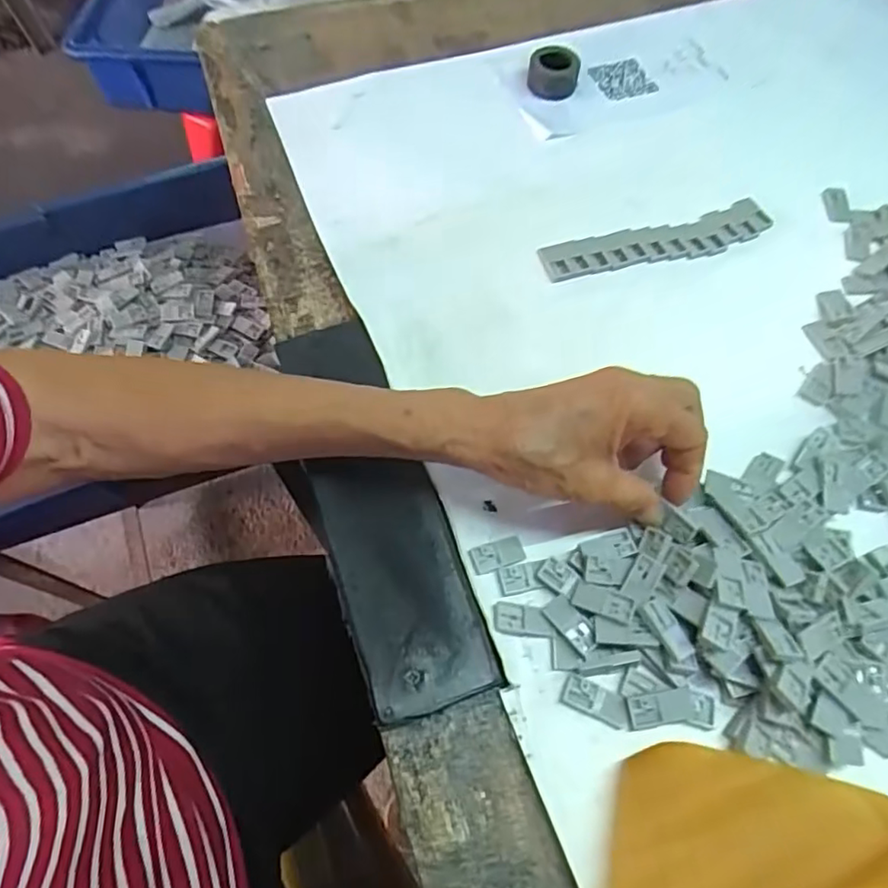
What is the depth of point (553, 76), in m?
0.451
